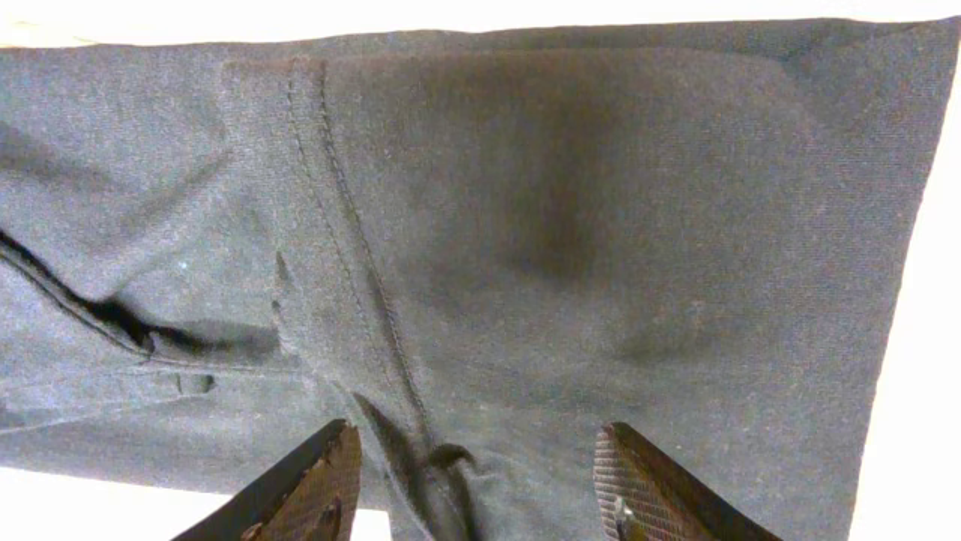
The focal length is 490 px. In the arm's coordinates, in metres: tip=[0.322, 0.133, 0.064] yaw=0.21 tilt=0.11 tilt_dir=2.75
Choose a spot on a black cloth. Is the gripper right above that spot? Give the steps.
Black cloth: pixel (488, 241)
Going straight down, the gripper lands at: (495, 308)
Error right in the picture: about -0.002 m
Error up in the picture: about 0.022 m
Picture right, in the arm's axes = (cos(yaw), sin(yaw)) = (cos(0.21), sin(0.21)) = (0.978, 0.208)
Picture up, in the arm's axes = (-sin(yaw), cos(yaw)) = (-0.208, 0.978)
Move = error right * picture right + error up * picture up = -0.002 * (0.978, 0.208) + 0.022 * (-0.208, 0.978) = (-0.007, 0.021) m
New position = tip + move = (0.322, 0.133) + (-0.007, 0.021) = (0.315, 0.154) m
Length of the move = sqrt((-0.007)^2 + 0.021^2) = 0.022 m
Lined up (within 0.02 m)? 0.022 >= 0.02, so no
